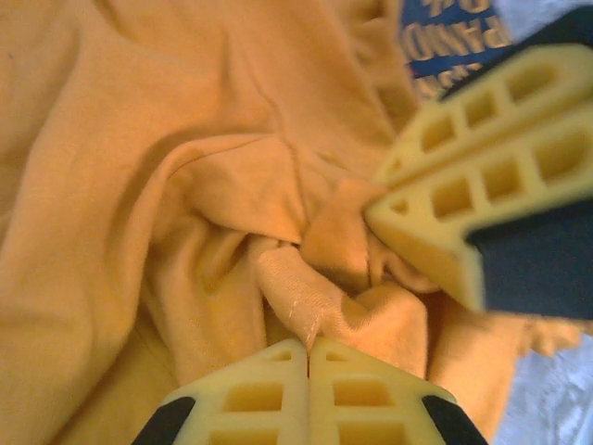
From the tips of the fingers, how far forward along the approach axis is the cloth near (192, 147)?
Looks like 4.2 cm.
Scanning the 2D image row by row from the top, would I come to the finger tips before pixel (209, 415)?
Yes.
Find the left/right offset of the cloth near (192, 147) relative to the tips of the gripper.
Maybe 3.5 cm left.
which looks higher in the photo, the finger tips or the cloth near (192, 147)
In the photo, the cloth near (192, 147) appears higher than the finger tips.
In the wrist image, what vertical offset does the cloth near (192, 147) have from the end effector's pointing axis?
You need 4.4 cm up.
